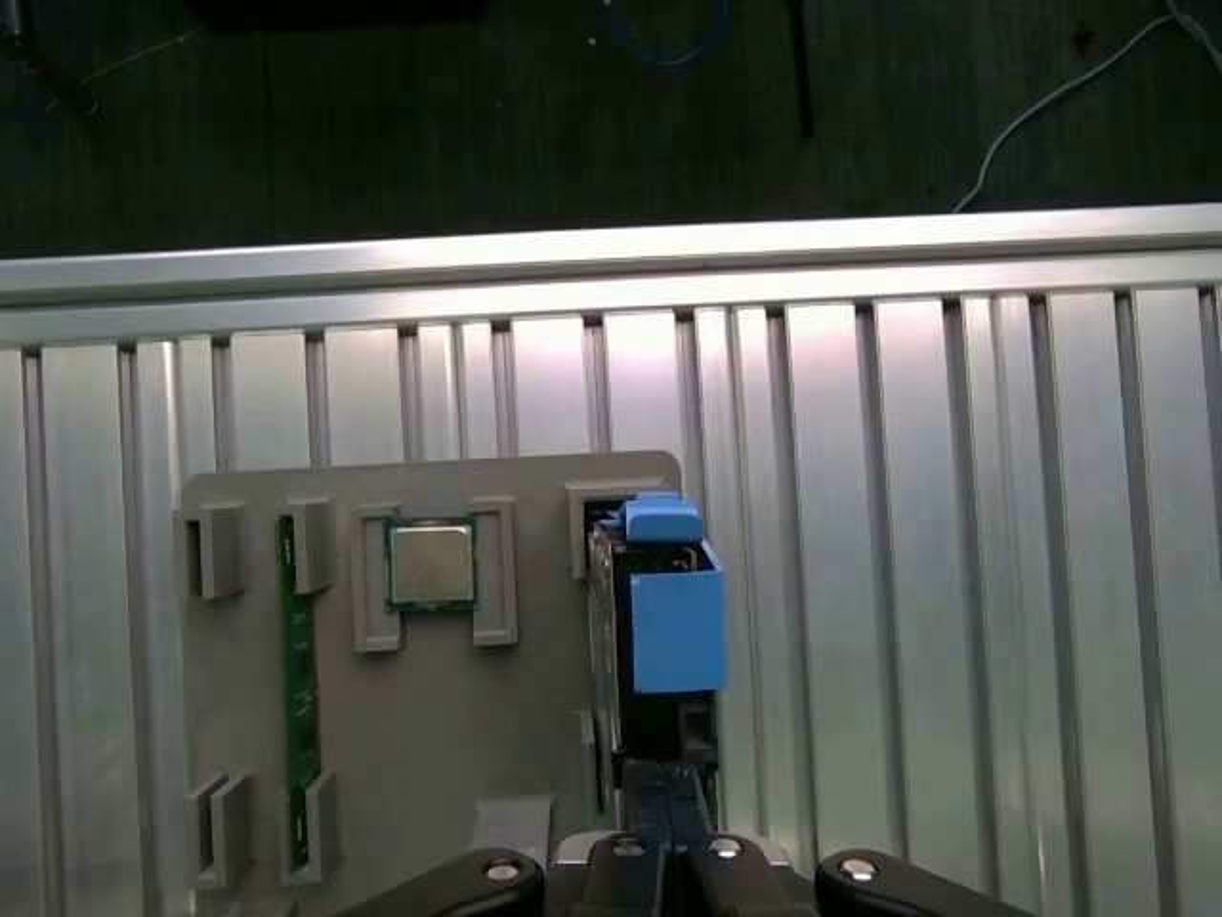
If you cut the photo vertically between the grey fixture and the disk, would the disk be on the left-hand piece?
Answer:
no
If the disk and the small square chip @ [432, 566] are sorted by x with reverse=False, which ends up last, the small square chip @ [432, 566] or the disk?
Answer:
the disk
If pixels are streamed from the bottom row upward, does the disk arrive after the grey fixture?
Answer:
yes
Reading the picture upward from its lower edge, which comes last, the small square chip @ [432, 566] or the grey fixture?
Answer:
the small square chip
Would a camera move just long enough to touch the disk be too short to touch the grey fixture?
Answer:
yes
